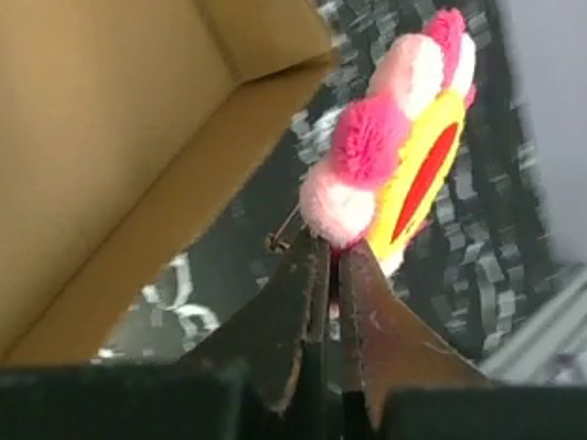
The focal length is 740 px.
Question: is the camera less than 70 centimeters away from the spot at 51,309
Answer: Yep

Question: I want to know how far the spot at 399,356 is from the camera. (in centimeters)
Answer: The spot at 399,356 has a depth from the camera of 8.4 centimeters.

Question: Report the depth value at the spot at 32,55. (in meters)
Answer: The depth of the spot at 32,55 is 0.311 meters.

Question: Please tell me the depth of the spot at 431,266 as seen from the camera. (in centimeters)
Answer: From the viewpoint of this photo, the spot at 431,266 is 51.7 centimeters away.

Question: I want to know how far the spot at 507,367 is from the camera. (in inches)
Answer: Seen from the camera, the spot at 507,367 lies at a depth of 23.0 inches.

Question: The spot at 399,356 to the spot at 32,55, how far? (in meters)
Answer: The spot at 399,356 and the spot at 32,55 are 0.271 meters apart.

